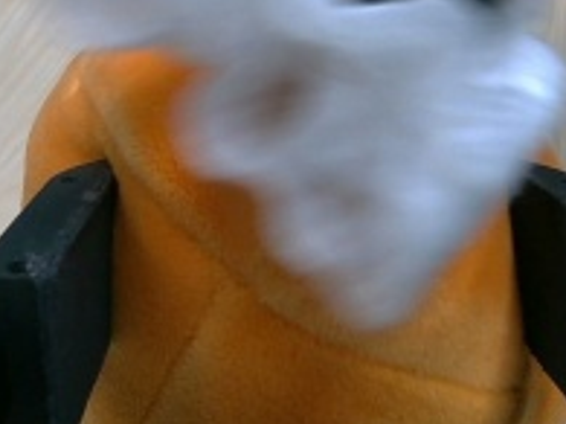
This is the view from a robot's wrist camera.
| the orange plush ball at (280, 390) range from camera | 7.9 centimetres |
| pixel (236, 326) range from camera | 8.1 centimetres |
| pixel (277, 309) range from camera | 8.0 centimetres |
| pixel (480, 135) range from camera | 7.9 centimetres |
